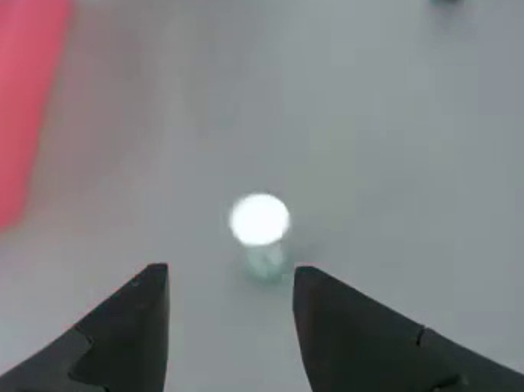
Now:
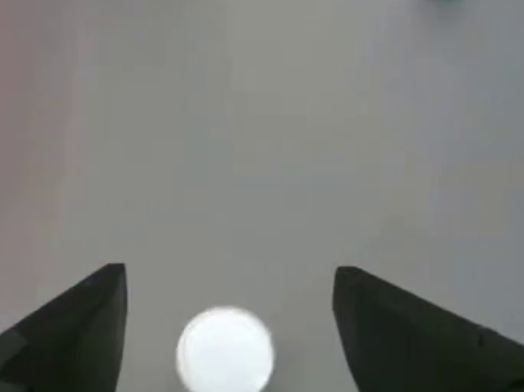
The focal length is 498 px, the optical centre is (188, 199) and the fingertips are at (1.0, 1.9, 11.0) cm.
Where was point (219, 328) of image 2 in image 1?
[257, 203]
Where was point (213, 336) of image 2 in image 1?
[252, 206]
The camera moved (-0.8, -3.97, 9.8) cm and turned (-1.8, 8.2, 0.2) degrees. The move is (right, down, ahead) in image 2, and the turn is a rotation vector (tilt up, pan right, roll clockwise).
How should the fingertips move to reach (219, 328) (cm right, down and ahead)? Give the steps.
Match in image 1: (257, 203)
Lens distortion: small
Corrected for the turn = (257, 203) rotated by (1.8, -8.2, -0.2) degrees = (185, 187)
Disparity in y = 187 - 328 = -141 px
Pixels from centre = 187 - 199 = -12 px
Depth = (focal length · move down - pixels from centre · move ahead) / disparity = (498 · (-3.97) - (-12) · 9.8) / (-141) = (-1977.06 - (-117.6)) / (-141) = -1859.46 / (-141) = 13.2 cm
Right of the camera = (x - centre x) · depth / focal length = (219 - 188) · 13.2 / 498 = 0.8 cm
Down from the camera = (y - centre y) · depth / focal length = (328 - 199) · 13.2 / 498 = 3.4 cm
Offset = (right, down, depth) - fingertips = (0.8, 3.4, 13.2) - (1.0, 1.9, 11.0) = (-0.2, 1.5, 2.2) cm
Between the fingers? no
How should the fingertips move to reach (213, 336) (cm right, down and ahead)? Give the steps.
Match in image 1: (252, 206)
Lens distortion: small
Corrected for the turn = (252, 206) rotated by (1.8, -8.2, -0.2) degrees = (180, 190)
Disparity in y = 190 - 336 = -146 px
Pixels from centre = 190 - 199 = -9 px
Depth = (focal length · move down - pixels from centre · move ahead) / disparity = (498 · (-3.97) - (-9) · 9.8) / (-146) = (-1977.06 - (-88.2)) / (-146) = -1888.86 / (-146) = 12.9 cm
Right of the camera = (x - centre x) · depth / focal length = (213 - 188) · 12.9 / 498 = 0.6 cm
Down from the camera = (y - centre y) · depth / focal length = (336 - 199) · 12.9 / 498 = 3.5 cm
Offset = (right, down, depth) - fingertips = (0.6, 3.5, 12.9) - (1.0, 1.9, 11.0) = (-0.4, 1.6, 1.9) cm
Between the fingers? no
